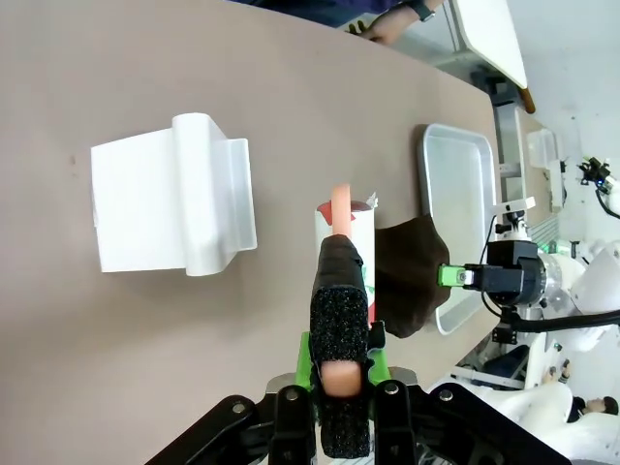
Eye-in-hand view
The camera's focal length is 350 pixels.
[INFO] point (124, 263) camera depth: 25 cm
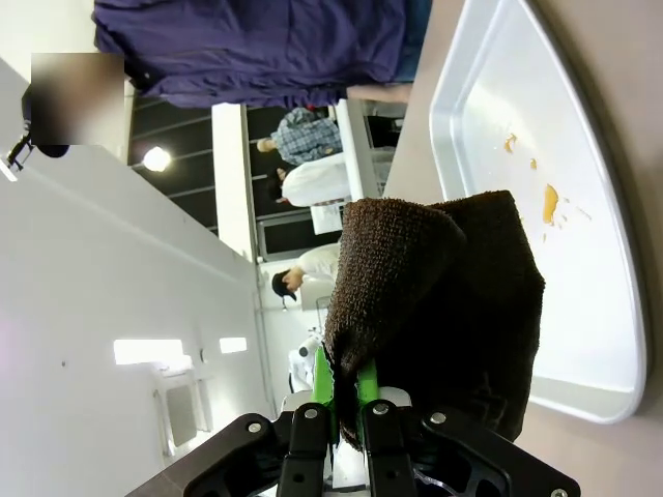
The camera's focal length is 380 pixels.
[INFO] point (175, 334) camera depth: 327 cm
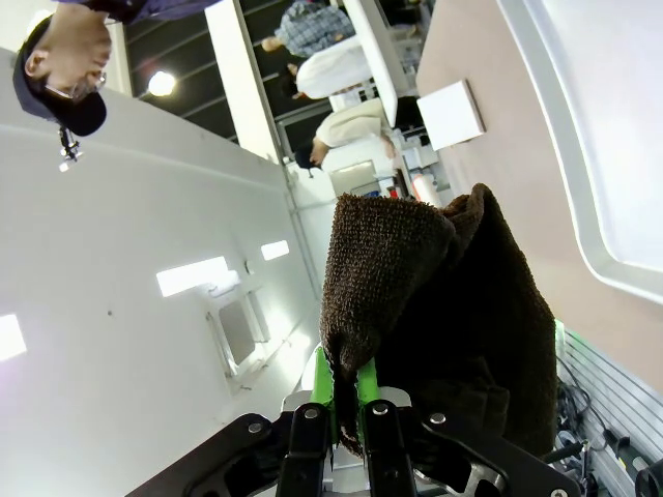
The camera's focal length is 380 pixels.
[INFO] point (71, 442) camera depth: 128 cm
